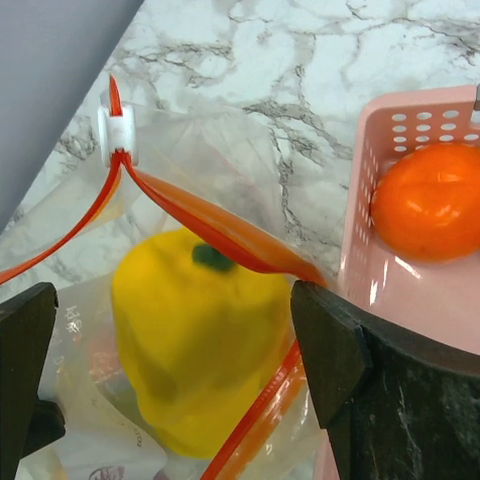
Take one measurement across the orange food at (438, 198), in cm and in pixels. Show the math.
True size ≈ 7.6 cm
Endpoints: (422, 148), (458, 256)
Apparent size = sqrt((458 - 422)^2 + (256 - 148)^2) = 114 px
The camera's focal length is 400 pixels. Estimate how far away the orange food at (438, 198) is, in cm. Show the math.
Depth = focal length * true size / apparent size = 400 * 7.6 / 114 = 26.7 cm
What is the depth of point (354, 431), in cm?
9.5
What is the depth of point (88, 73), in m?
0.55
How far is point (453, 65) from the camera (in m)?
0.32
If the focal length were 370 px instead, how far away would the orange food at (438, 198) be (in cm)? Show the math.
Depth = focal length * true size / apparent size = 370 * 7.6 / 114 = 24.7 cm
